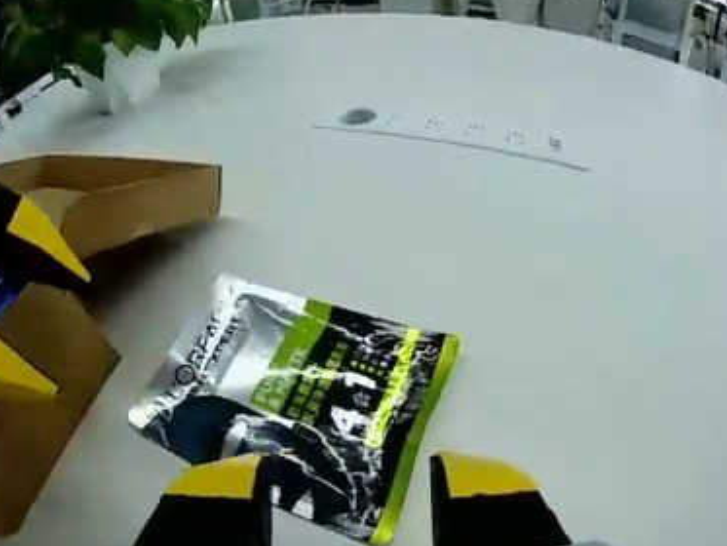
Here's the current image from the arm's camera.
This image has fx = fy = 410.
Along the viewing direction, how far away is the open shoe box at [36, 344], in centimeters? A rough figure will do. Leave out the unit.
17
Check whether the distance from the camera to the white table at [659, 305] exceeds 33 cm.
No.
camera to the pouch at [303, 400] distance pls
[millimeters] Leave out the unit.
210
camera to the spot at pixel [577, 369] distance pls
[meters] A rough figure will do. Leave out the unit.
0.21
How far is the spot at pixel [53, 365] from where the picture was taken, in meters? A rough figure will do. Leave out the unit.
0.18
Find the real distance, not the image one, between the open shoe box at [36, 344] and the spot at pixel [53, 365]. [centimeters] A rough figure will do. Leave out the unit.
2
